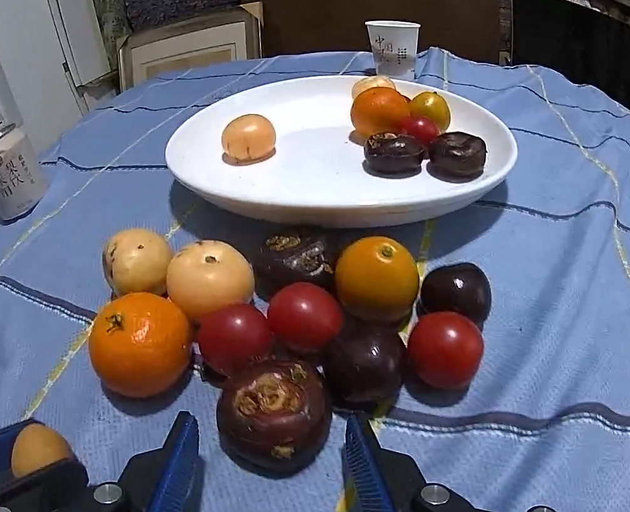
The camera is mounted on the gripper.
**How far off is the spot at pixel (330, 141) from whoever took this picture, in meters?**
Around 0.307 meters.

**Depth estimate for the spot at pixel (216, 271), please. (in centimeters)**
Around 16.3 centimeters.

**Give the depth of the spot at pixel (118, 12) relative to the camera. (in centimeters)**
Around 131.3 centimeters.

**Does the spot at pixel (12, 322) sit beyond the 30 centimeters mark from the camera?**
No.

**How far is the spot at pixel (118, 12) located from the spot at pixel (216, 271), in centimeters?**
Around 181.0 centimeters.

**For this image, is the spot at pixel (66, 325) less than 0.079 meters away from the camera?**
No.

